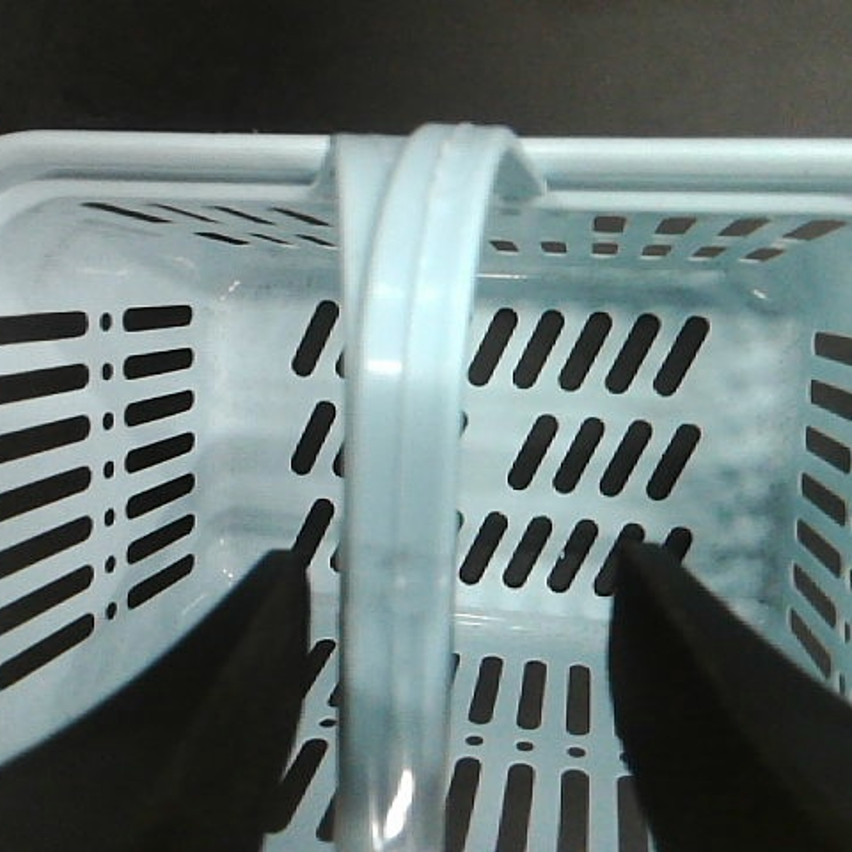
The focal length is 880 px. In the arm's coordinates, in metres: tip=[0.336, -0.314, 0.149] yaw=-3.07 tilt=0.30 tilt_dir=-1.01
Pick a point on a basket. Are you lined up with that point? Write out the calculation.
Basket: at (758, 355)
Where the gripper would land: (460, 601)
Offset right in the image ≈ 0.084 m
Offset up in the image ≈ 0.017 m
Image right, in the arm's axes = (cos(yaw), sin(yaw)) = (cos(-3.07), sin(-3.07)) = (-0.997, -0.072)
Image up, in the arm's axes = (-sin(yaw), cos(yaw)) = (0.072, -0.997)
Move = offset right × image right + offset up × image up = 0.084 × (-0.997, -0.072) + 0.017 × (0.072, -0.997) = (-0.083, -0.023) m
Target = tip + move = (0.336, -0.314) + (-0.083, -0.023) = (0.253, -0.337) m
Length of the move = √((-0.083)² + (-0.023)²) = 0.086 m
Lined up (within 0.02 m)? 0.086 ≥ 0.02, so no
